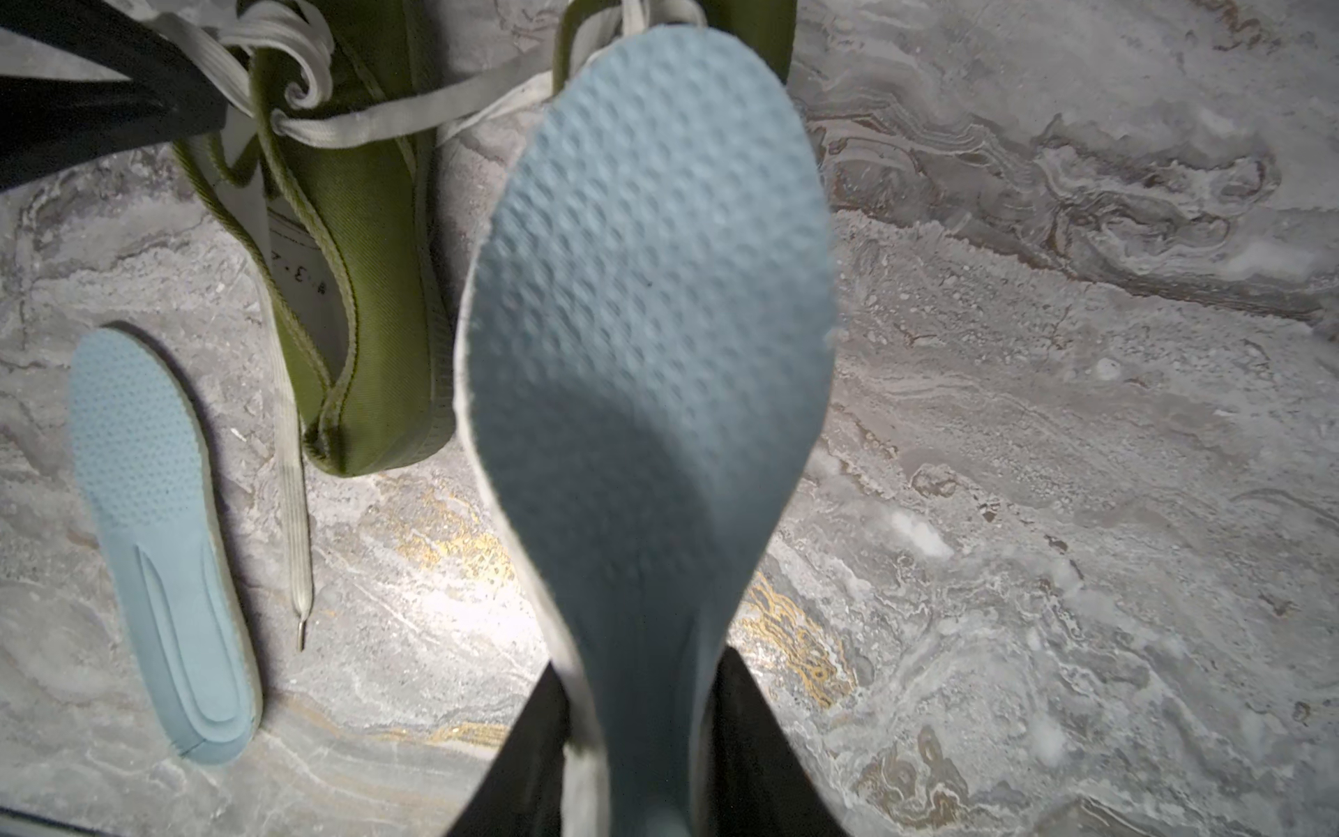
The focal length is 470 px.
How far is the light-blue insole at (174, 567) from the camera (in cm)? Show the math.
Physical size ~ 24.5 cm
Edge pixels: (97, 329), (236, 754)
Size in pixels = sqrt((236 - 97)**2 + (754 - 329)**2) = 447 px
Distance from the camera = focal length * physical size / size in pixels = 470 * 24.5 / 447 = 25.8 cm
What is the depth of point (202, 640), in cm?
27.4
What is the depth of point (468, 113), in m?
0.252
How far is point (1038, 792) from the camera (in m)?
0.235
